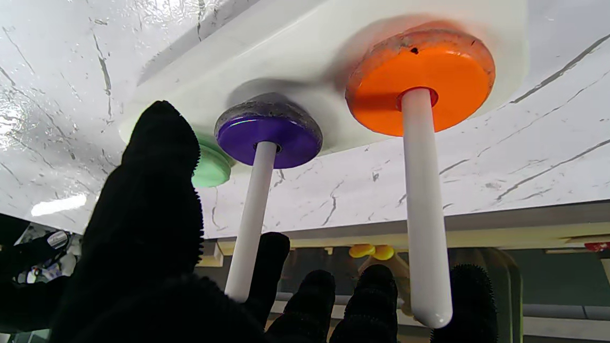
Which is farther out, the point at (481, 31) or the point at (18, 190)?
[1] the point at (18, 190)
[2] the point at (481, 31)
[1]
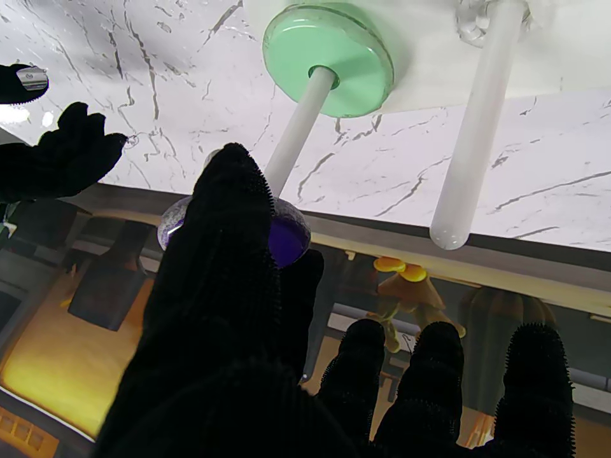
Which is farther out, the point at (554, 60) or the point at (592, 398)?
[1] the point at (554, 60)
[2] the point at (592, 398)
[2]
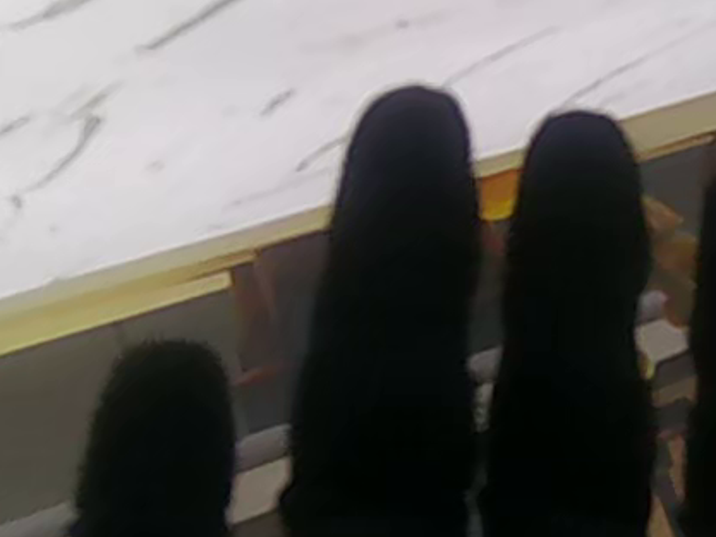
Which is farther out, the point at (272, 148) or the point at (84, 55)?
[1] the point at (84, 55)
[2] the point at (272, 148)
[2]
